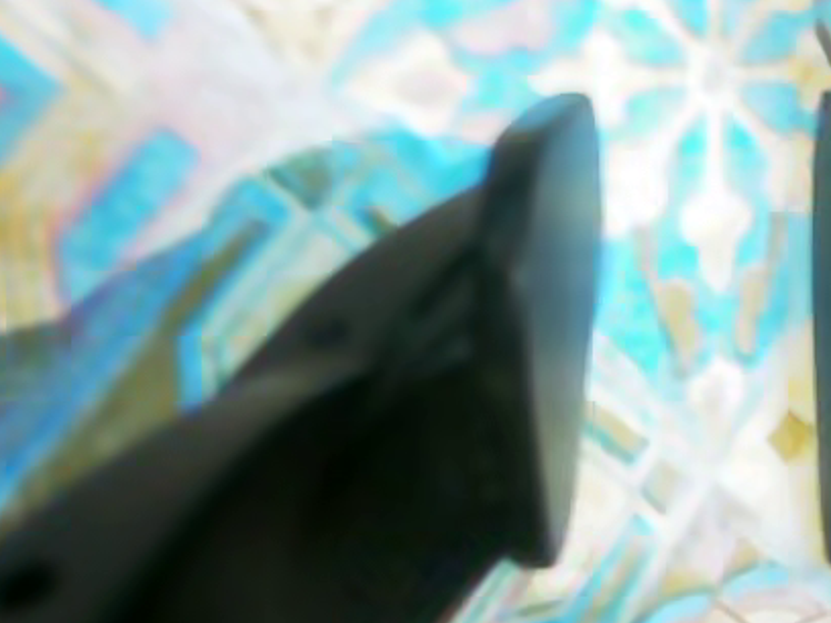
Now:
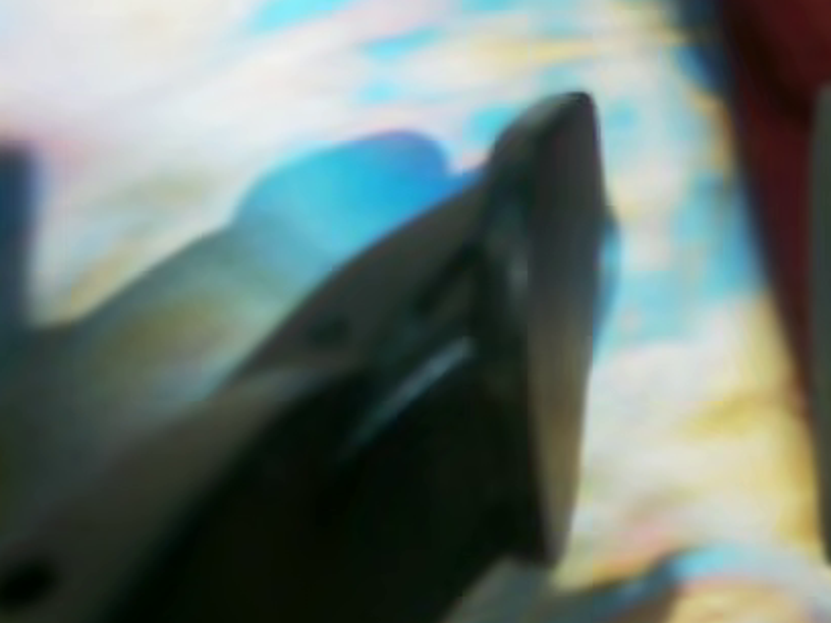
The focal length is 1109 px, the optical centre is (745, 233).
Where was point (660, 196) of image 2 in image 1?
[730, 222]
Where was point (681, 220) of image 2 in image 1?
[747, 246]
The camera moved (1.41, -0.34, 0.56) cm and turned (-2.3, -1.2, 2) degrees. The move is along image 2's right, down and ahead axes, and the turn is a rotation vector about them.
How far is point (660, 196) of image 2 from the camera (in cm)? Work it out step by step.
Match in image 1: (730, 222)
Lens distortion: small
With the camera's turn undone = (730, 222) rotated by (2.3, 1.2, -2) degrees = (752, 178)
Parallax in x = 752 − 660 = 92 px
Pixels from centre = 752 − 745 = 7 px
Depth = (focal length × move right − pixels from centre × move ahead) ÷ parallax = (1109 × 1.41 − 7 × 0.56) ÷ 92 = (1563.69 − 3.92) ÷ 92 = 1559.77 ÷ 92 = 17.0 cm
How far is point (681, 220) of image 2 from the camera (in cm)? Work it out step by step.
Match in image 1: (747, 246)
Lens distortion: small
With the camera's turn undone = (747, 246) rotated by (2.3, 1.2, -2) degrees = (770, 201)
Parallax in x = 770 − 681 = 89 px
Pixels from centre = 770 − 745 = 25 px
Depth = (focal length × move right − pixels from centre × move ahead) ÷ parallax = (1109 × 1.41 − 25 × 0.56) ÷ 89 = (1563.69 − 14) ÷ 89 = 1549.69 ÷ 89 = 17.4 cm
